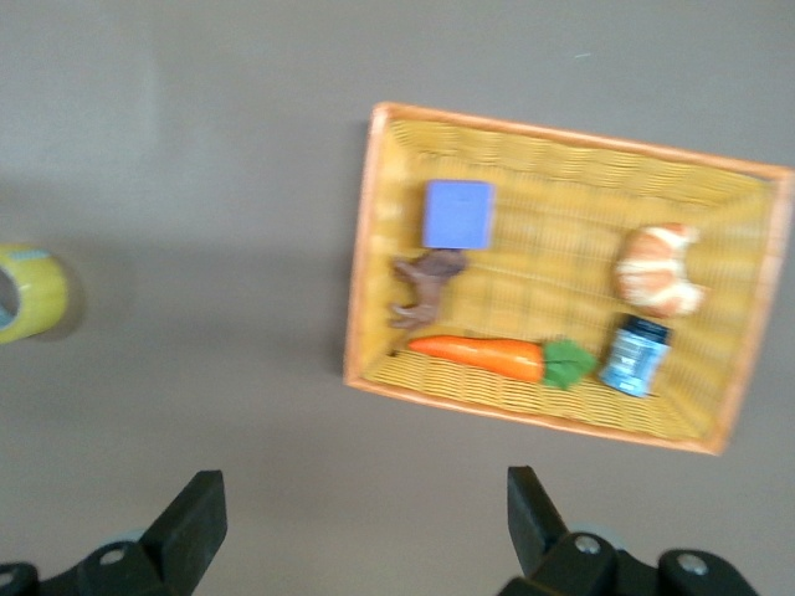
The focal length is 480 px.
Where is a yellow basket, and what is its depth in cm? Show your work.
Pixel: (575, 191)
Opposite edges: (357, 246), (768, 313)
Size in the image = sqrt((768 - 357)^2 + (313 - 246)^2) = 416 px
Real size ≈ 40.4 cm
Distance from the camera = focal length * real size / size in the image = 480 * 40.4 / 416 = 46.6 cm
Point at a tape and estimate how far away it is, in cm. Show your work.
Pixel: (34, 291)
Opposite edges: (34, 247), (34, 334)
Size in the image = 334 - 247 = 87 px
Real size ≈ 10.0 cm
Distance from the camera = focal length * real size / size in the image = 480 * 10.0 / 87 = 55.2 cm
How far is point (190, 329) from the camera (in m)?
0.562
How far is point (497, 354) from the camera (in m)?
0.516
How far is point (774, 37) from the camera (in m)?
0.466
